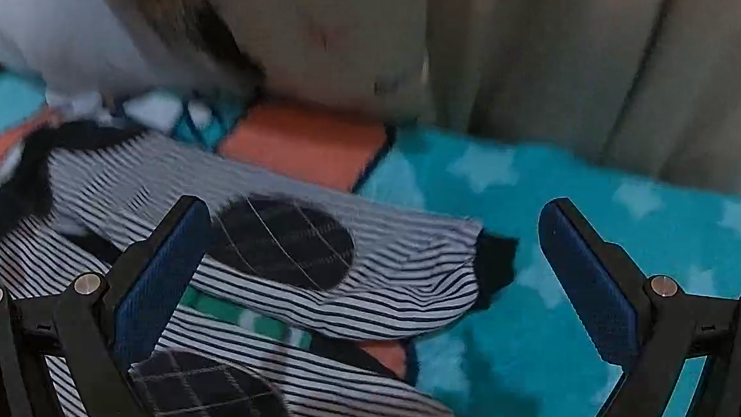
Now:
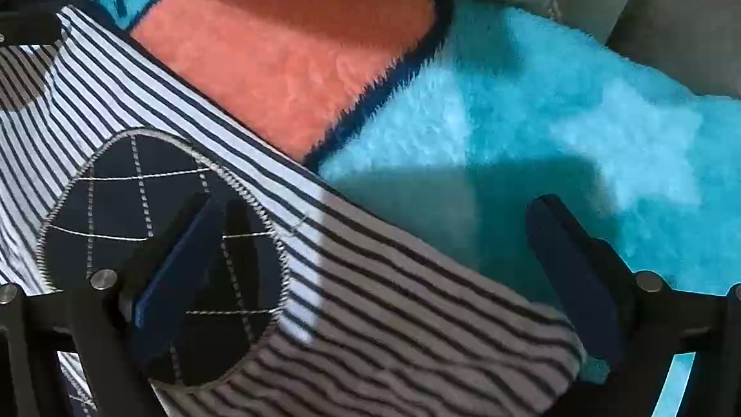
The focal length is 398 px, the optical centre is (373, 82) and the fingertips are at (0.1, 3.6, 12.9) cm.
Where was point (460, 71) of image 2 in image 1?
[406, 154]
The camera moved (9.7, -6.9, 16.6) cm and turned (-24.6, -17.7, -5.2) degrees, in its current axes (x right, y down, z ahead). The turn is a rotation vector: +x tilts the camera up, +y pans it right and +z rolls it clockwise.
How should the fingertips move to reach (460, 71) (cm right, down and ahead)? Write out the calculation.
In image 1: (406, 154)
Lens distortion: small
Corrected for the turn = (406, 154) rotated by (24.6, 17.7, 5.2) degrees = (541, -13)
Parallax in y = -13 - 71 = -84 px
Pixels from centre = -13 - 82 = -95 px
Depth = (focal length · move down - pixels from centre · move ahead) / parallax = (398 · (-6.9) - (-95) · 16.6) / (-84) = (-2746.2 - (-1577)) / (-84) = -1169.2 / (-84) = 13.9 cm
Right of the camera = (x - centre x) · depth / focal length = (460 - 373) · 13.9 / 398 = 3.0 cm
Down from the camera = (y - centre y) · depth / focal length = (71 - 82) · 13.9 / 398 = -0.4 cm
From the fingertips = (right, down, depth) - fingertips = (3.0, -0.4, 13.9) - (0.1, 3.6, 12.9) = (2.9, -4.0, 1.0) cm
Between the fingers? no
